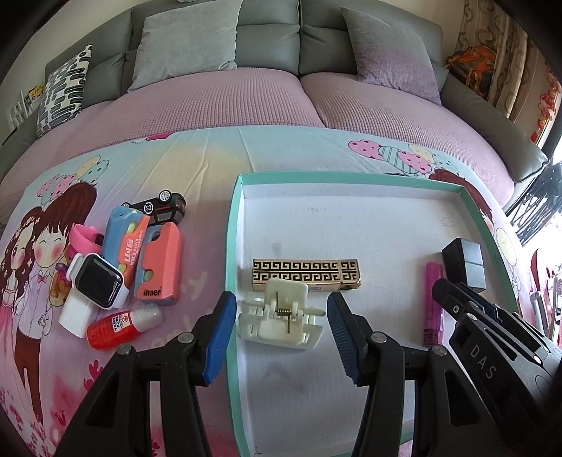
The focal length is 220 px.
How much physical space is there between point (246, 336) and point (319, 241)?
0.10 m

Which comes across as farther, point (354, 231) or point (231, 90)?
point (231, 90)

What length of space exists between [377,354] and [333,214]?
0.15 metres

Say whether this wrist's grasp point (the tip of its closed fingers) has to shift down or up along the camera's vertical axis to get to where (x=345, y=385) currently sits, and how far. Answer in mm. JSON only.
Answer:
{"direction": "down", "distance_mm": 68}

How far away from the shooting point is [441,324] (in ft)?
0.45

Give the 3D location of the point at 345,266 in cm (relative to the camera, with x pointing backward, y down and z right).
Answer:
(-15.7, 1.8, 4.9)

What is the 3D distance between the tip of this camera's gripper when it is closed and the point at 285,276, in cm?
2.5

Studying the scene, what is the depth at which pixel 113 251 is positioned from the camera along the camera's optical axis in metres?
0.13

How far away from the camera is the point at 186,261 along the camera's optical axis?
6.97 inches

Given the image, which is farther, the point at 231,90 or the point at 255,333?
the point at 231,90

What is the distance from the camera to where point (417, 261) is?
0.590ft

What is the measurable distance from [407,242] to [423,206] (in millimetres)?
70

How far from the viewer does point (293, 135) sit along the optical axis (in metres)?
0.29

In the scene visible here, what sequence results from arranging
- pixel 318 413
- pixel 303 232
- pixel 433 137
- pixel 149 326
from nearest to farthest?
pixel 318 413 < pixel 149 326 < pixel 303 232 < pixel 433 137

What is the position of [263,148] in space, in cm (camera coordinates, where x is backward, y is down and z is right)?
(-26.3, -12.3, -2.2)

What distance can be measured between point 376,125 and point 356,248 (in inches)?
13.56

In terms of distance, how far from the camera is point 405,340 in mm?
141

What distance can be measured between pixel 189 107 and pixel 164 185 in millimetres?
263

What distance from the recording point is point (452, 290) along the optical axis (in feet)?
0.38

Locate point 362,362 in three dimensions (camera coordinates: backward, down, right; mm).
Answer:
(-67, 45, 31)

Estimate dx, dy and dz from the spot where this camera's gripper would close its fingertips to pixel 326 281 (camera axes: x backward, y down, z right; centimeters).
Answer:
(-2.1, -0.7, 3.4)

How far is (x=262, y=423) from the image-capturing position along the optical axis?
0.11 metres

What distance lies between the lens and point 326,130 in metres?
0.31

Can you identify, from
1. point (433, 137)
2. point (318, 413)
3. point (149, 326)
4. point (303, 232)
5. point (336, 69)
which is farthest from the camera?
point (336, 69)

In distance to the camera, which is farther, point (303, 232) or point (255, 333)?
point (303, 232)

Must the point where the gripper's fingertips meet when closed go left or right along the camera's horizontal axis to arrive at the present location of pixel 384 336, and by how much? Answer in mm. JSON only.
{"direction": "right", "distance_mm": 43}

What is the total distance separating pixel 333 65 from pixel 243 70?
357 mm
